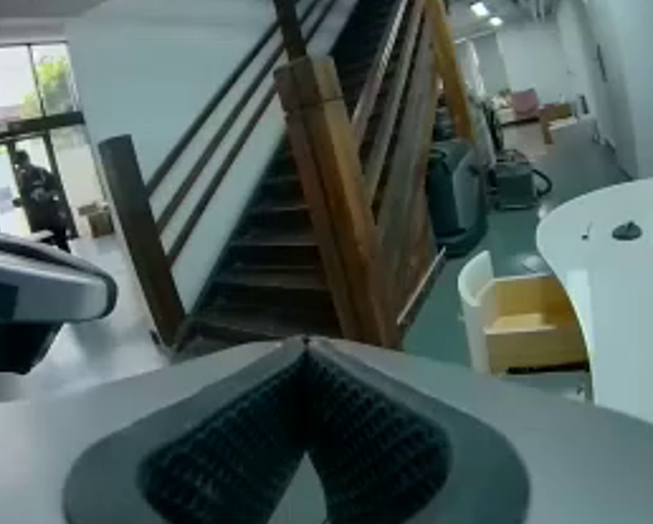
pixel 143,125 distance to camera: 2.12 m
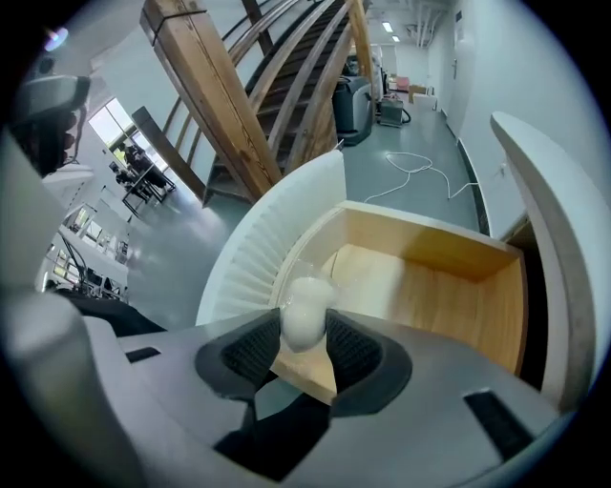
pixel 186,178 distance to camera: 1.29 m
